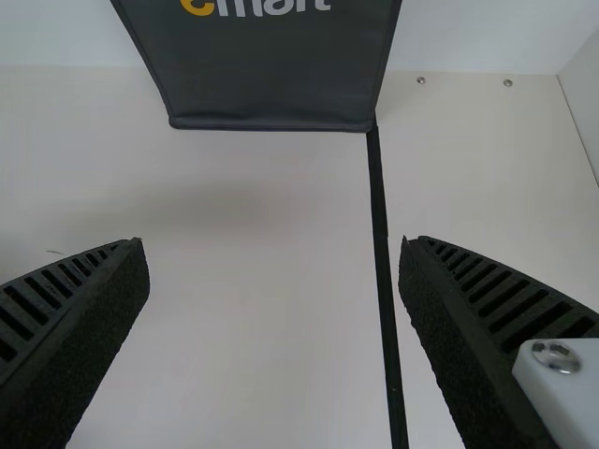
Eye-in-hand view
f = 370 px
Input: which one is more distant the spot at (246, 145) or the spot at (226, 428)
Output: the spot at (246, 145)
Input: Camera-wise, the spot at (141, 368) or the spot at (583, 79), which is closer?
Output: the spot at (141, 368)
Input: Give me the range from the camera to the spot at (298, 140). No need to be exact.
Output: 53 cm
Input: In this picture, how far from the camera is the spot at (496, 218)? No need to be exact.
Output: 48 cm
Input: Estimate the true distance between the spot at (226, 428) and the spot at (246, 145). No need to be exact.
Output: 36 cm
